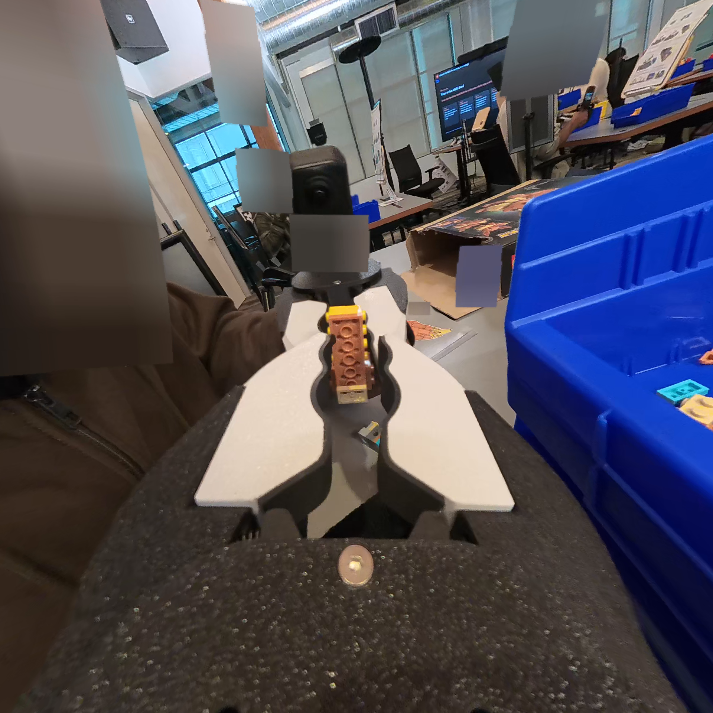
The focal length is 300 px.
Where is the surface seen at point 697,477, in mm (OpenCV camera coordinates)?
(82, 29, 72)

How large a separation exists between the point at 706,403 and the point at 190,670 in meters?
0.188

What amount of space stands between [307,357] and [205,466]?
5.0 centimetres

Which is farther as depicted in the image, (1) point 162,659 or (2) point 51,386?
(2) point 51,386

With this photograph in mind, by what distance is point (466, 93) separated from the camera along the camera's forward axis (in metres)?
4.893

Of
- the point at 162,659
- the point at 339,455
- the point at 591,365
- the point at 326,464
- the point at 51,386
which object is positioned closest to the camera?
the point at 162,659

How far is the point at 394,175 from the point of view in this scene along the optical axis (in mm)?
4890

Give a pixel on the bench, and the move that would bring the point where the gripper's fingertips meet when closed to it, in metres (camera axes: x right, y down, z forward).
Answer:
[447,343], offset (0.114, -0.007, 0.227)

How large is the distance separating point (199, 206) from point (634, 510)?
4.704 meters

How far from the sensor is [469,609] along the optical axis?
0.045m

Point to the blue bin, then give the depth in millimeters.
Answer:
(617,270), 135 millimeters

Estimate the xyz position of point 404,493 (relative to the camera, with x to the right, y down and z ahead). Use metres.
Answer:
(0.011, 0.032, 0.071)

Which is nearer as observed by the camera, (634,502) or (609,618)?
(609,618)

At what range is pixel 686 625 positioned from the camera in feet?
0.281

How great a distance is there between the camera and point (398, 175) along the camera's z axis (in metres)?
4.234

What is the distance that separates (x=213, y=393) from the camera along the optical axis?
1.241 ft

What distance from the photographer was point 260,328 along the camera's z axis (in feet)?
1.237

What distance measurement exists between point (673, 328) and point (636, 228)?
0.059 metres

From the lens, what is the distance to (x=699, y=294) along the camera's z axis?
0.458 ft
